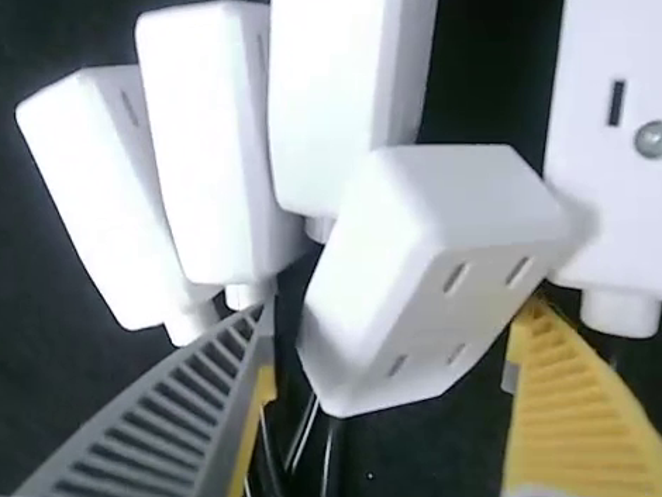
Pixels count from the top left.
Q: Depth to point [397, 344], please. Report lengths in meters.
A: About 0.102 m from the camera.
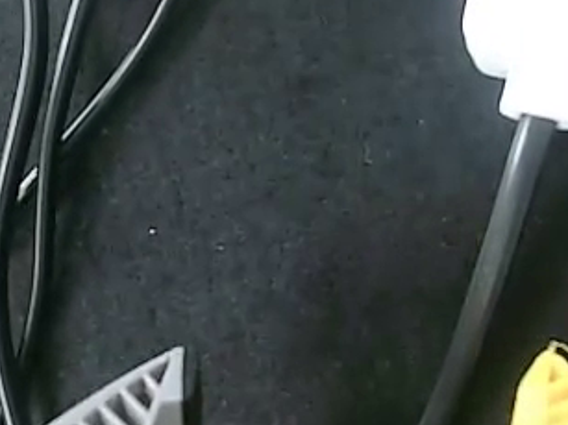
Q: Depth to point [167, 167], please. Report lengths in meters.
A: About 0.160 m from the camera.
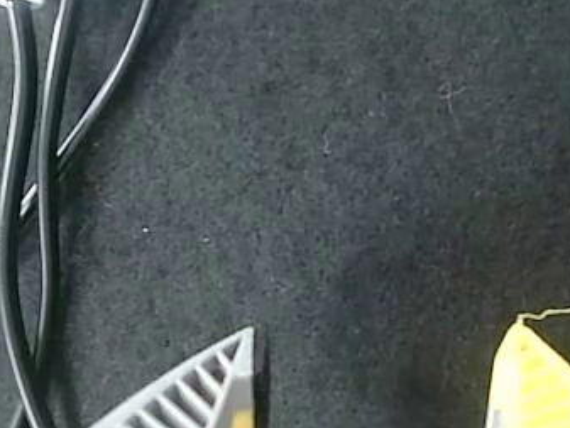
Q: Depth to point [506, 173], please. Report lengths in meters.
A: About 0.139 m from the camera.
